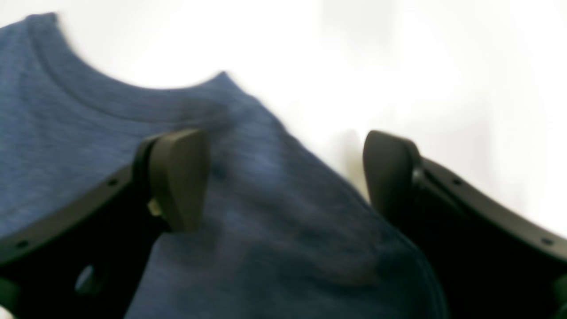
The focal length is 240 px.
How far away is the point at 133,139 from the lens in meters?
0.118

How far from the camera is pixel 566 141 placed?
13.1 centimetres

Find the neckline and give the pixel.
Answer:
(110, 101)

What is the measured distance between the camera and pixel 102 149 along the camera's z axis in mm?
117

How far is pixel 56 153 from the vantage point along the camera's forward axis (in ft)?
0.382

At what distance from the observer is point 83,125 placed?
119 millimetres
